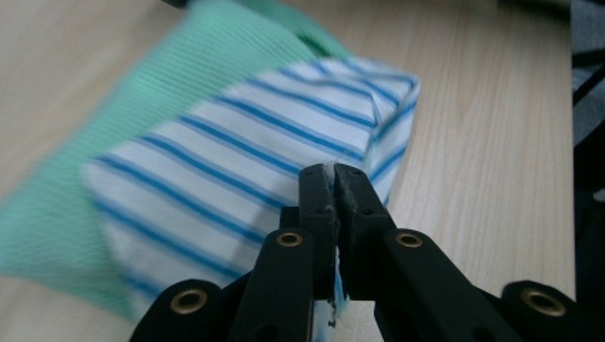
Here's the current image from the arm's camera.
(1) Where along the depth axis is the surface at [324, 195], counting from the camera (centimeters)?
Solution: 8.6 cm
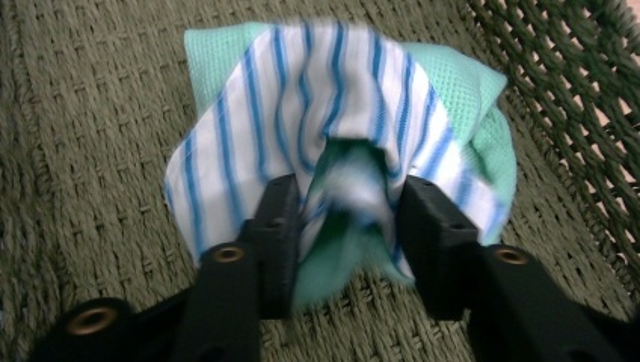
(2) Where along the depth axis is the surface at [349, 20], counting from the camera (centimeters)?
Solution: 19.4 cm
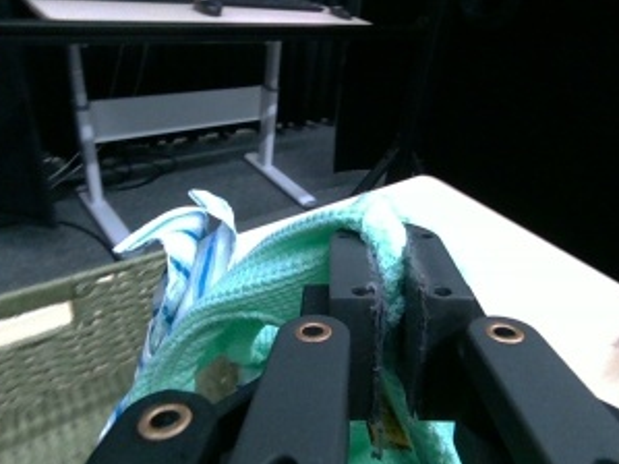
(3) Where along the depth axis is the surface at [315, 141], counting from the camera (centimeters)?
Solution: 250.3 cm
